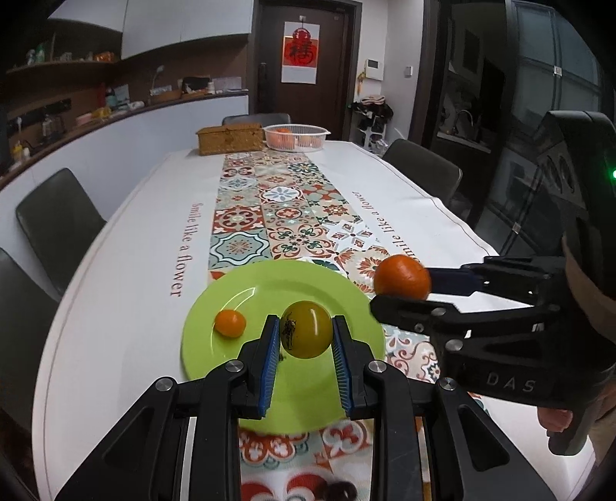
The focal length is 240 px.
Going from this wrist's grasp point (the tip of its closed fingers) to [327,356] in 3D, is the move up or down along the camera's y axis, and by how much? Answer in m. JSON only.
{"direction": "down", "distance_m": 0.065}

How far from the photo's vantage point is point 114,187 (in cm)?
101.9

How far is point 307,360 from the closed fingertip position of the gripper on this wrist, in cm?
12.1

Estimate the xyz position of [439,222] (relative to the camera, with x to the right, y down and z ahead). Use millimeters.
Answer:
(319, -94, 493)

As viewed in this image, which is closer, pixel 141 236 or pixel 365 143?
pixel 141 236

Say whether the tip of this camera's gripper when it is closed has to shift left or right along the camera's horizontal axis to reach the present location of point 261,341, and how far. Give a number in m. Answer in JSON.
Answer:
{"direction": "left", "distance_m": 0.018}

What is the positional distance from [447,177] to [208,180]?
68.8cm

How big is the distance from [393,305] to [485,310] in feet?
0.991

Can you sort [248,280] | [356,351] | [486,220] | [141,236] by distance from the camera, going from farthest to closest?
[486,220] → [141,236] → [248,280] → [356,351]

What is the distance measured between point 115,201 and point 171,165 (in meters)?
0.738

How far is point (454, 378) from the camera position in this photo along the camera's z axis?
2.61 inches

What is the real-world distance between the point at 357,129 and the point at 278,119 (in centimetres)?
122.2

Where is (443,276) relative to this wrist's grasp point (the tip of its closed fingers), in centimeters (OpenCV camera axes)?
(9.3, -2.5, 1.0)

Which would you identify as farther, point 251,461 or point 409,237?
point 409,237

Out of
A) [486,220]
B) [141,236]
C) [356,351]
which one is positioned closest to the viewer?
[356,351]

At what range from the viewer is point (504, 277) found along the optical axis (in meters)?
0.111

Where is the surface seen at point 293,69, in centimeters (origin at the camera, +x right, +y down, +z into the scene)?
(-10.9, -177.1, 165.8)

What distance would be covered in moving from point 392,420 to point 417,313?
0.071 meters

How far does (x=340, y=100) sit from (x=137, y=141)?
73.10 inches

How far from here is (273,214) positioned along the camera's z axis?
455 mm

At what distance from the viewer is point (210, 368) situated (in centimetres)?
20.5

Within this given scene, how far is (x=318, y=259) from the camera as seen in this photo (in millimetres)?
363

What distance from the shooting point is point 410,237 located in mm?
428

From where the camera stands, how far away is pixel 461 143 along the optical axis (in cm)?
169.9

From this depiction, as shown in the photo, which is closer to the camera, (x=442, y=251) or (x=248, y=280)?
(x=248, y=280)

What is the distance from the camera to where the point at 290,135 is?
761 millimetres

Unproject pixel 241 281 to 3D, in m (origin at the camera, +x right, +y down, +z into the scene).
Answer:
(-0.081, 0.025, 0.293)
